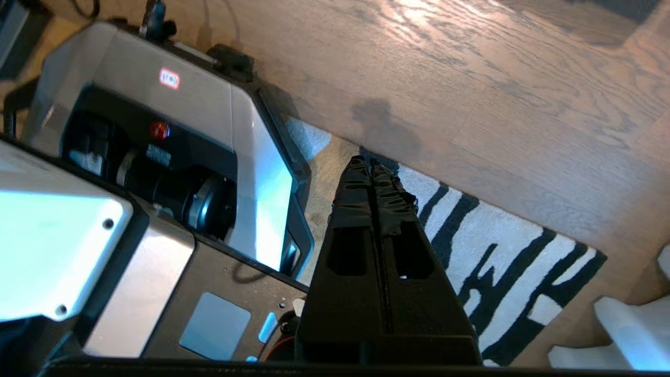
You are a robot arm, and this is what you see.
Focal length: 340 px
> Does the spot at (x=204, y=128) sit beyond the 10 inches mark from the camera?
yes
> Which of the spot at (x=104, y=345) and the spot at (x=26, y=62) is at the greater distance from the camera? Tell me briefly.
The spot at (x=26, y=62).
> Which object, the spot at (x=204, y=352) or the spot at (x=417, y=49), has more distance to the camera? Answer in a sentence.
The spot at (x=417, y=49) lies farther out.
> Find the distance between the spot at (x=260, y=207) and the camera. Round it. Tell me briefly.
22 inches, roughly.
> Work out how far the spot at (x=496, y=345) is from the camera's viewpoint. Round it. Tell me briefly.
34 inches from the camera.
